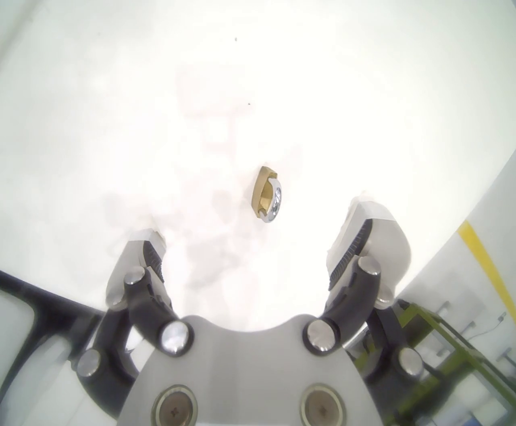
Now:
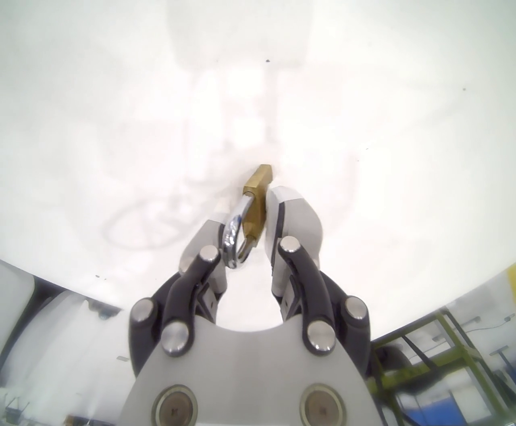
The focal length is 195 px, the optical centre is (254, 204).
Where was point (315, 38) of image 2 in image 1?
[274, 92]
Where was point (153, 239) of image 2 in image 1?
[172, 236]
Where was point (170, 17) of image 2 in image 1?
[194, 84]
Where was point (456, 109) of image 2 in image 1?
[364, 122]
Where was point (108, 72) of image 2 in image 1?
[154, 114]
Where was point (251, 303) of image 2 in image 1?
[253, 295]
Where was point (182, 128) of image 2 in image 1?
[199, 147]
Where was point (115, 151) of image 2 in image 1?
[151, 165]
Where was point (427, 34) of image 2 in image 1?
[335, 83]
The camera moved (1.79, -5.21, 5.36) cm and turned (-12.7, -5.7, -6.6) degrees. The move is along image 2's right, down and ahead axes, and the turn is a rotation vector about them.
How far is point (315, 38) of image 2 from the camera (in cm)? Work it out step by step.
In image 1: (274, 92)
Lens distortion: too large to triangulate
Depth by eye ≈ 9.3 cm
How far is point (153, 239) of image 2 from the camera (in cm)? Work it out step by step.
In image 1: (172, 236)
Lens distortion: small
With the camera's turn undone = (172, 236) rotated by (12.7, 5.7, 6.6) degrees = (194, 184)
Shift in y = 184 - 239 = -55 px
Pixels from centre = 184 - 204 = -20 px
Depth = (focal length * move down - pixels from centre * move ahead) / shift = (195 * (-5.21) - (-20) * 5.36) / (-55) = (-1015.95 - (-107.2)) / (-55) = -908.75 / (-55) = 16.5 cm
